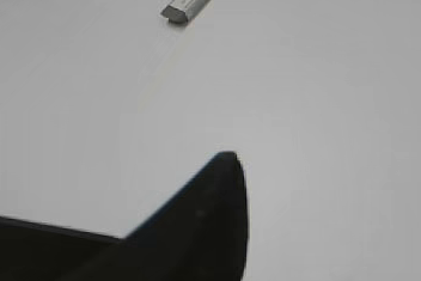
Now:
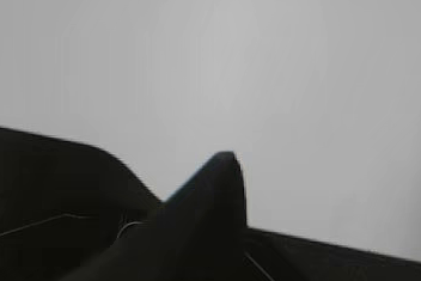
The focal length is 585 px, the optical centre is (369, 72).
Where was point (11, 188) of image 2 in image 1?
out of view
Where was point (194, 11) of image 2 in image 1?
[213, 121]
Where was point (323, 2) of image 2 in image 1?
[322, 111]
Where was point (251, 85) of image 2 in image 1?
[258, 180]
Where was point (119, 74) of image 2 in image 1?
[143, 175]
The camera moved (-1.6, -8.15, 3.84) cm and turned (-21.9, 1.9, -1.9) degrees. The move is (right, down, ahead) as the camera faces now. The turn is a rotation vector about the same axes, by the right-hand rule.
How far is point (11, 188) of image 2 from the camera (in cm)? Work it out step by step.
Same point in image 1: out of view, so can't triangulate
Depth ~ 90.2 cm
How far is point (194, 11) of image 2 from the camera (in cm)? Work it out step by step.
Same point in image 1: (213, 121)
Lens distortion: small
Corrected for the turn = (213, 121) rotated by (21.9, -1.9, 1.9) degrees = (187, -115)
Disparity in y = -115 - 11 = -126 px
Pixels from centre = -115 - 72 = -187 px
Depth = (focal length * move down - pixels from centre * move ahead) / disparity = (585 * (-8.15) - (-187) * 3.84) / (-126) = (-4767.75 - (-718.08)) / (-126) = -4049.67 / (-126) = 32.1 cm
